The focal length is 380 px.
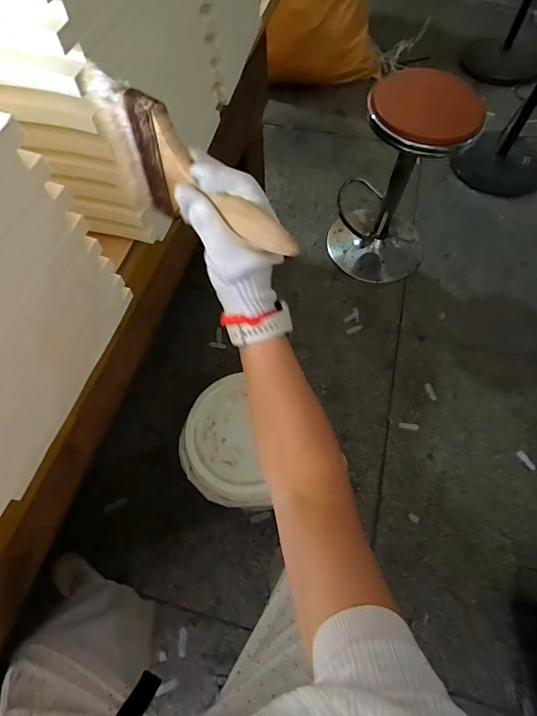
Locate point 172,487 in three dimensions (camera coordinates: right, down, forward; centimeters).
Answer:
(-27.8, 37.5, 109.4)

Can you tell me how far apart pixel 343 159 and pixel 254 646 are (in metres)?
1.835

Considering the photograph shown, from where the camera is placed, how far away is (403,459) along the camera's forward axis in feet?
3.716

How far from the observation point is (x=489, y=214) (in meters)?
1.504

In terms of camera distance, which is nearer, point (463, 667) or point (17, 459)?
point (17, 459)

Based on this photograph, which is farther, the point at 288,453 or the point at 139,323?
the point at 139,323

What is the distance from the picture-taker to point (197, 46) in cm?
49.6

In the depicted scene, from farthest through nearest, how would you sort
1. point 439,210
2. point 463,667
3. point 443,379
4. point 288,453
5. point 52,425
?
point 439,210 → point 443,379 → point 463,667 → point 52,425 → point 288,453

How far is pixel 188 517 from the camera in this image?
1074 mm

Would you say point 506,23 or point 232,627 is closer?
point 232,627

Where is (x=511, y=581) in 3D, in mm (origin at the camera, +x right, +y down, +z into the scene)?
(619, 569, 962)

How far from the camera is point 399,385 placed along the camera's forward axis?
1.223 meters

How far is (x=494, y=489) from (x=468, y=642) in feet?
1.273

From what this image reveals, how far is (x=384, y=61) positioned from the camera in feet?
6.247

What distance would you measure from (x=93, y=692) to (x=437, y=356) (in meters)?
1.219

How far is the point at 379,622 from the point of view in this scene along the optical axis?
0.834ft

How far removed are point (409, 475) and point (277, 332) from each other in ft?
3.199

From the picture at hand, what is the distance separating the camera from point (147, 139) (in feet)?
0.982

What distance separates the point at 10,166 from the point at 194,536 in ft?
3.334

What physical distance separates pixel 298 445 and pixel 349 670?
162mm

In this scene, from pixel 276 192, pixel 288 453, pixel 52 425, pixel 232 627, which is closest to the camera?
pixel 288 453

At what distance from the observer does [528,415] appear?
1.204 m

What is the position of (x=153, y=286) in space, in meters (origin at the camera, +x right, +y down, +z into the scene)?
(-0.221, -0.136, 0.723)
